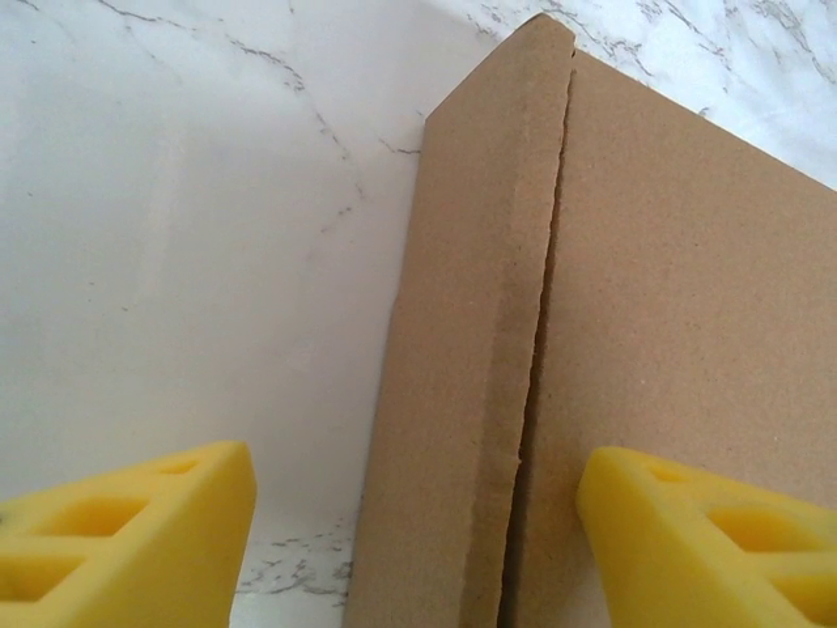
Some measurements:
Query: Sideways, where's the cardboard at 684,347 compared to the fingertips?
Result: Approximately 6 cm to the right.
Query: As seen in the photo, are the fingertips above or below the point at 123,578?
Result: The fingertips appear above the point at 123,578 in the photo.
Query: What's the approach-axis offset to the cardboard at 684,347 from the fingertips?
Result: That'd be 3 cm.
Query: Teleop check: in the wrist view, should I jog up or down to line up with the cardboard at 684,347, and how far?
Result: Estimate: 1 cm up.
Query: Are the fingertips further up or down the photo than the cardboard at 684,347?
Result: The fingertips are further down in the photo.
